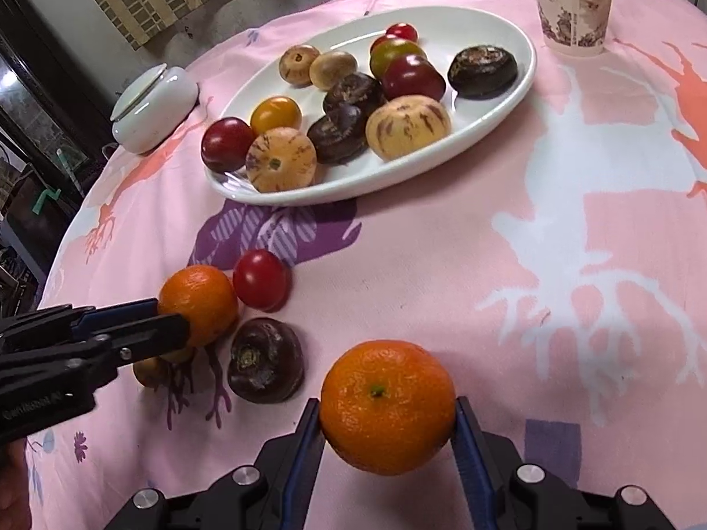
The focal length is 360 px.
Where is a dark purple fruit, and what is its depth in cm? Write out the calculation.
Position in the image: (267, 360)
Edges: (265, 317), (265, 403)
Span in pixels = 403 − 317 = 86 px
Physical span ≈ 4.1 cm
Depth = focal length × physical span ÷ span in pixels = 360 × 4.1 ÷ 86 = 17.2 cm
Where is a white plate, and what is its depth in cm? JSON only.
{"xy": [447, 31], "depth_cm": 23.3}
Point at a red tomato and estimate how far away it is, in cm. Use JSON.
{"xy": [260, 277], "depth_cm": 17.8}
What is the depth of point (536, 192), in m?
0.17
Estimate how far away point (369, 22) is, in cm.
26.0
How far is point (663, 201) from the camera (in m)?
0.14
